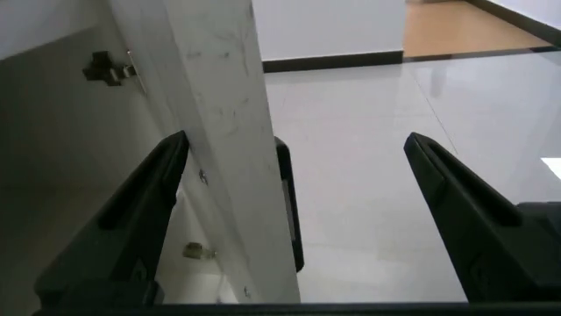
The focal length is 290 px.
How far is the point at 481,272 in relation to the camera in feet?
0.255

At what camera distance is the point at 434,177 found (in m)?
0.099

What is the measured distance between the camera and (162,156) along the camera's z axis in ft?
0.353
